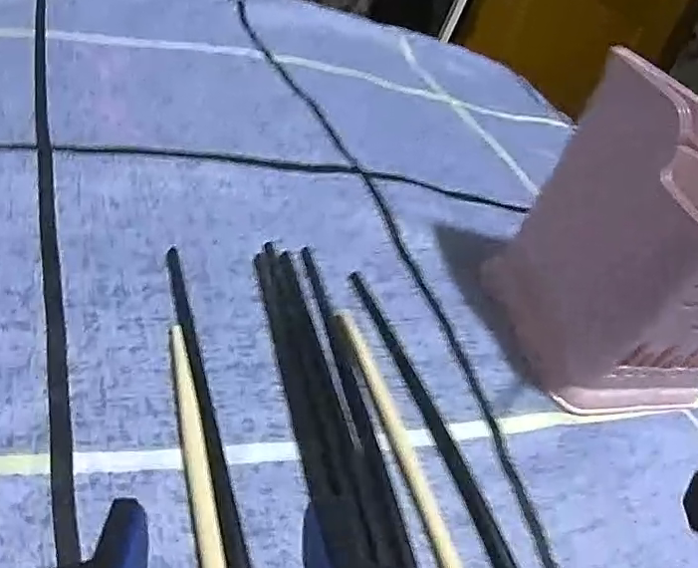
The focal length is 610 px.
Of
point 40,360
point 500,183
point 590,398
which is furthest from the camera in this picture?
point 500,183

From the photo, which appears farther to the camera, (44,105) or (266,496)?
(44,105)

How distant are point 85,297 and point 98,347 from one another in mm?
23

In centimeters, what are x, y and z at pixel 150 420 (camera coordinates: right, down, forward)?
(-6.1, 4.2, 17.9)

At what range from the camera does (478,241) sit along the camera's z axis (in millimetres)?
337

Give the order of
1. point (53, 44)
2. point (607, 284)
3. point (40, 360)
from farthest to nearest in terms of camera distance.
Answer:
point (53, 44), point (607, 284), point (40, 360)

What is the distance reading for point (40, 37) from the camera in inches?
13.22

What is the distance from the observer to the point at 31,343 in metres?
0.179

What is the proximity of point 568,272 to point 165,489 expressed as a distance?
198 mm

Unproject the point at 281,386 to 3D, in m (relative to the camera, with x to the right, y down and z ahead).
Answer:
(-0.023, 0.035, 0.210)

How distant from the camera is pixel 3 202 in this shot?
217 millimetres

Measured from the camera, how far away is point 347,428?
0.207m

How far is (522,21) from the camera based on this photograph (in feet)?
5.074

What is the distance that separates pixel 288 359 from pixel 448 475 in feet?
0.236

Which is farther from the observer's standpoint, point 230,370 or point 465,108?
point 465,108

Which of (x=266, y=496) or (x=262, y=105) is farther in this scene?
(x=262, y=105)

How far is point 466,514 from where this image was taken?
0.661 ft

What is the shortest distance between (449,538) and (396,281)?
0.124 meters

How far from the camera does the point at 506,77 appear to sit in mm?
635

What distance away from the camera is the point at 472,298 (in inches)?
11.66

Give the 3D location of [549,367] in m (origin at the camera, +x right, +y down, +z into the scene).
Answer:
(0.095, 0.036, 0.275)

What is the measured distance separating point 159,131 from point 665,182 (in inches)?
9.33

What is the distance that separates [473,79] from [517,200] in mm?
229
